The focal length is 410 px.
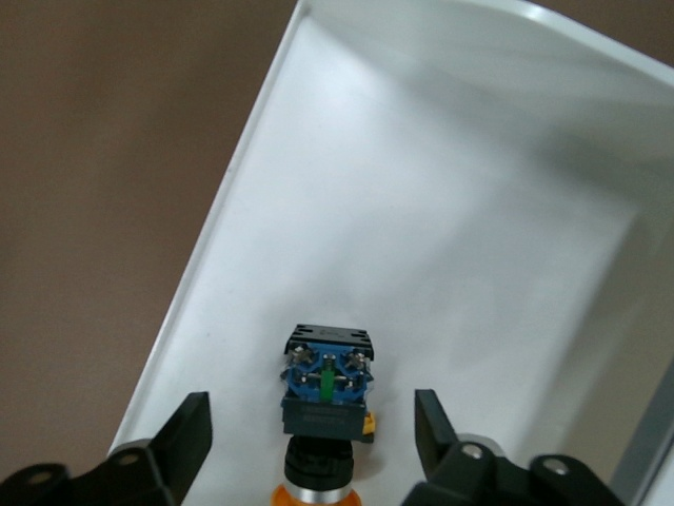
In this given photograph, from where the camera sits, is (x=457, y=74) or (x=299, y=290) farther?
(x=299, y=290)

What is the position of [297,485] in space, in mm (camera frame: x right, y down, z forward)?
(-22, 122, 214)

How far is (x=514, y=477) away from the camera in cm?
10.4

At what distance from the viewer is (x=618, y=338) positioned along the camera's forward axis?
0.240 metres

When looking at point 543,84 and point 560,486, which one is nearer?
point 560,486

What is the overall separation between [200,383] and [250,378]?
0.101ft

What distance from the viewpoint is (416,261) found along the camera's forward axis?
0.804ft

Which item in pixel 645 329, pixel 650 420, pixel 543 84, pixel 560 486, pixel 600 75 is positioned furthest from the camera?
pixel 645 329

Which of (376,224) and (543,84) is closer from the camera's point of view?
(543,84)

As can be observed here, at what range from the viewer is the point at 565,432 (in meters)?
0.243

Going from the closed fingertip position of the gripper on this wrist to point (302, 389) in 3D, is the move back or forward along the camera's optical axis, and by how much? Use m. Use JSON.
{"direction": "forward", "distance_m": 0.043}

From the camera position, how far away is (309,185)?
239mm

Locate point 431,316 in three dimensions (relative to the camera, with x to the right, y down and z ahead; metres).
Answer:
(0.056, 0.038, 0.248)

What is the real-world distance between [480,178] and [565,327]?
0.344 ft

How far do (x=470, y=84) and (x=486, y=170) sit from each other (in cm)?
4.9

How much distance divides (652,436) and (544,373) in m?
0.062

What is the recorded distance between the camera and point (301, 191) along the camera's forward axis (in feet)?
0.785

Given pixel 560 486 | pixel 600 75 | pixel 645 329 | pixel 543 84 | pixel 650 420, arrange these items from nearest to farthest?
pixel 560 486, pixel 600 75, pixel 543 84, pixel 650 420, pixel 645 329

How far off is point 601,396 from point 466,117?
7.20 inches

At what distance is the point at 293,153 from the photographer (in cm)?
23.6

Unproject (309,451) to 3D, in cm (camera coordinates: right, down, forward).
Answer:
(-1.6, 10.4, 21.5)

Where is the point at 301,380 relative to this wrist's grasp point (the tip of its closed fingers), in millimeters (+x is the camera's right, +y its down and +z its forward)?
(-9, 4, 45)

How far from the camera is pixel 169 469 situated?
0.117 m

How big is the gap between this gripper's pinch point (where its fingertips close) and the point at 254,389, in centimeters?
10.0

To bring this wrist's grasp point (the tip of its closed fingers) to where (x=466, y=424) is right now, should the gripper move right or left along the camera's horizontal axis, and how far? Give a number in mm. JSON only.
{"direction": "right", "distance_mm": 88}

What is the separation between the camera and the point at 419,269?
246 millimetres

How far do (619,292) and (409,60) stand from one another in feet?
0.602
